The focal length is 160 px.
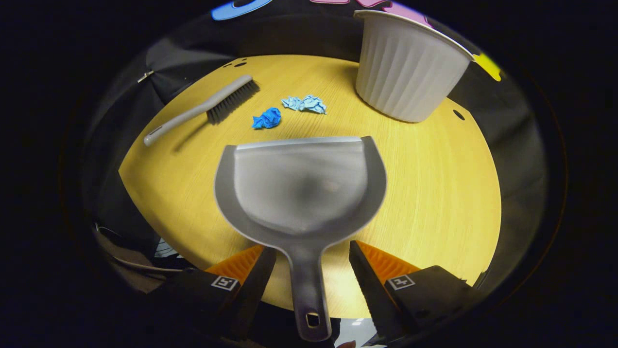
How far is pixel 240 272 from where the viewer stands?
0.083 meters

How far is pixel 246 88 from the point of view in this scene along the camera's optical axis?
11.37 inches

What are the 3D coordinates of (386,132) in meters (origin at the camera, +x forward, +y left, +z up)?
(0.252, -0.140, 0.087)

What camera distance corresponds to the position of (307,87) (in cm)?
31.7

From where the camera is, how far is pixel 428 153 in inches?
8.96

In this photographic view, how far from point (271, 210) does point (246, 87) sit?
1.023 feet

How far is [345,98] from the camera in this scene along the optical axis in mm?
297

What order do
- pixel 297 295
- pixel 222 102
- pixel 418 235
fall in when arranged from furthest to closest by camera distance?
pixel 222 102 > pixel 418 235 > pixel 297 295

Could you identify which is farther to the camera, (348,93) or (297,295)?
(348,93)

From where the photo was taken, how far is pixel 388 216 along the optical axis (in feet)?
0.600

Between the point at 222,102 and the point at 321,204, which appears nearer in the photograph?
the point at 321,204

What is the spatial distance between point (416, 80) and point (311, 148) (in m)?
0.217

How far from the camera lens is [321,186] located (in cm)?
19.5

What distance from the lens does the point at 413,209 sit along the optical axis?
0.605 feet

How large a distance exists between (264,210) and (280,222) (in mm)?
26

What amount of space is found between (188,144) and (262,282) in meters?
0.319

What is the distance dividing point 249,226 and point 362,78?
349mm

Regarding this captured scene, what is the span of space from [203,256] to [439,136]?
1.679ft

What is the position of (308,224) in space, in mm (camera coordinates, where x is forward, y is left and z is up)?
(174, 1, -67)

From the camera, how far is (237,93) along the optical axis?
0.908 ft

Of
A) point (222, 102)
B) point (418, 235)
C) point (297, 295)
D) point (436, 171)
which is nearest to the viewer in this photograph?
point (297, 295)

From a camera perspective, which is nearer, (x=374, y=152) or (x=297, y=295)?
(x=297, y=295)

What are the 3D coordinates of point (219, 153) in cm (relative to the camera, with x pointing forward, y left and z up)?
(23.5, 15.5, 4.1)
